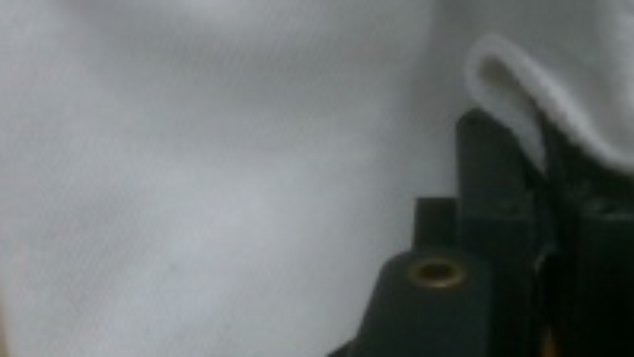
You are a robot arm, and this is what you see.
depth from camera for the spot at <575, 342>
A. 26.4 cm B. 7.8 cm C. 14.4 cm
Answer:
B. 7.8 cm
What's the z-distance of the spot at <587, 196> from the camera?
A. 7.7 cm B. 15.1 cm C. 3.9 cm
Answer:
A. 7.7 cm
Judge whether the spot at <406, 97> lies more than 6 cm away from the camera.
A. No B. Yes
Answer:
B. Yes
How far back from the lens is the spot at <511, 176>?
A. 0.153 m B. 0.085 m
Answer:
B. 0.085 m
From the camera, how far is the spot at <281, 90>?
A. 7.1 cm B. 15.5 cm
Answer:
B. 15.5 cm
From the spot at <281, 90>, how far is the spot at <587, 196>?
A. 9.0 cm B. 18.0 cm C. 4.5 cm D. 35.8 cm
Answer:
A. 9.0 cm
